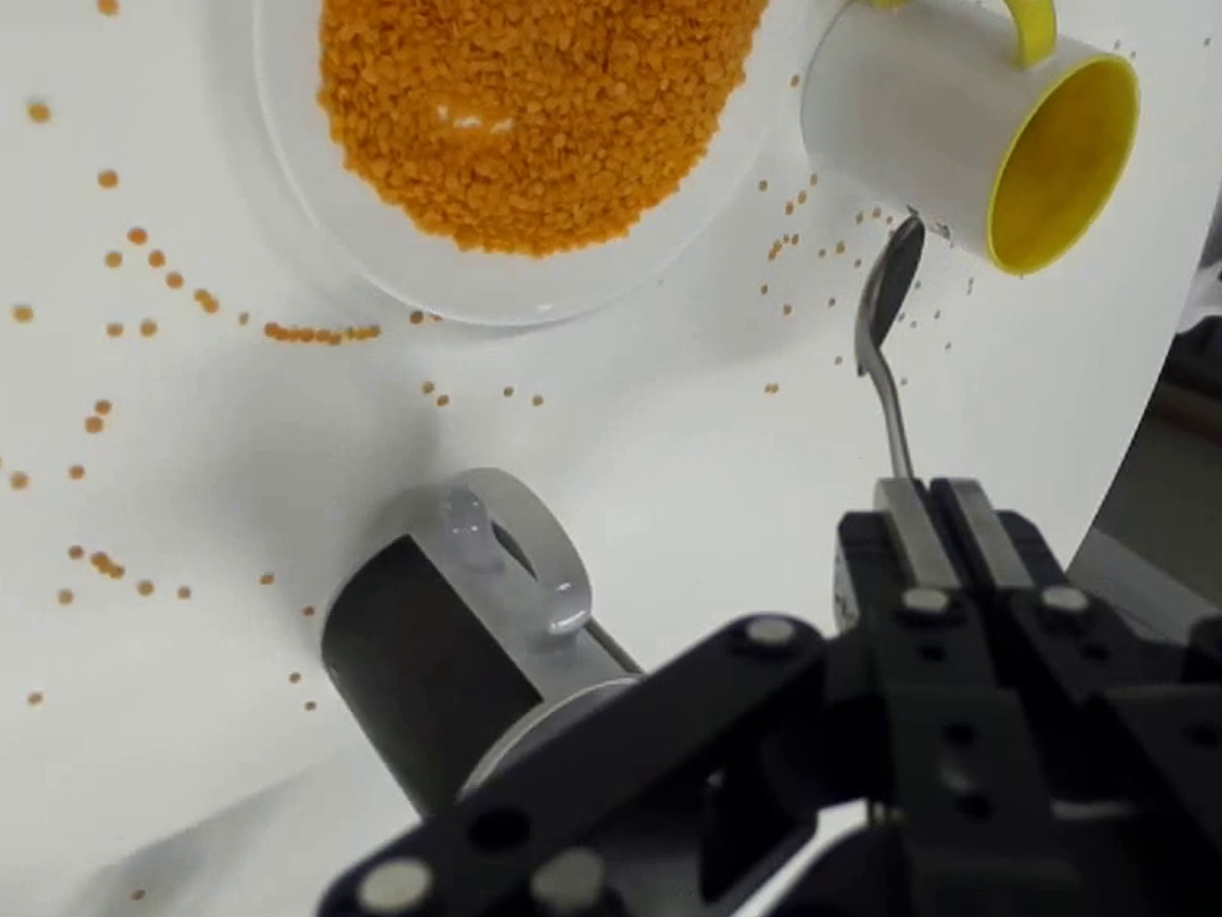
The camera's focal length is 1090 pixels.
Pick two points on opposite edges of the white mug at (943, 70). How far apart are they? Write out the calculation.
Actual span ~ 12.0 cm
Edges: (842, 13), (1121, 172)
Apparent span = sqrt((1121 - 842)**2 + (172 - 13)**2) = 321 px
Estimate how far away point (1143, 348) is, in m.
0.771
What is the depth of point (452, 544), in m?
0.383
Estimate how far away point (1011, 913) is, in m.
0.075
